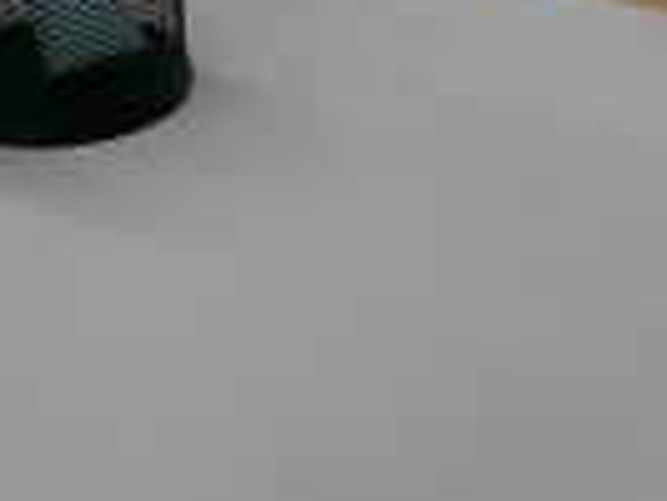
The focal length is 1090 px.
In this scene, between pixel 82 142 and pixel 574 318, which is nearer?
pixel 574 318

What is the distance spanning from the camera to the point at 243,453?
0.218 metres

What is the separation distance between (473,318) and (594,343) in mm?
28

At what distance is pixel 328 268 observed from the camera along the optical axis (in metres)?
0.273

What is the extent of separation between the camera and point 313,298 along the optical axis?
0.262 m

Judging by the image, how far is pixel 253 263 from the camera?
274 millimetres

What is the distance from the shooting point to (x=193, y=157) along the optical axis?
31.9 cm

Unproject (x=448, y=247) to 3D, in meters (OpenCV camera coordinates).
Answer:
(0.030, 0.000, 0.281)

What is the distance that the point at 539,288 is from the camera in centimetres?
26.7

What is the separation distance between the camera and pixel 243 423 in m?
0.225

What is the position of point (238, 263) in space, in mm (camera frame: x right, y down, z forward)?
(-24, 4, 274)

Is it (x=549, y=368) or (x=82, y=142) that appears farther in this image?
(x=82, y=142)

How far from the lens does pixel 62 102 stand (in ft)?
1.039

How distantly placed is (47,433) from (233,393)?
1.55 inches

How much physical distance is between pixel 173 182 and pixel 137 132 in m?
0.032

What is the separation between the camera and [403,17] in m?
0.408

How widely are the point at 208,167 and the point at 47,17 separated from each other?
0.059m

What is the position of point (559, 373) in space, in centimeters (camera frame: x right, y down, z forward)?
(5.0, 2.7, 24.0)

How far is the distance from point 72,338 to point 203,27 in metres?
0.180

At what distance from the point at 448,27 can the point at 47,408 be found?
229mm
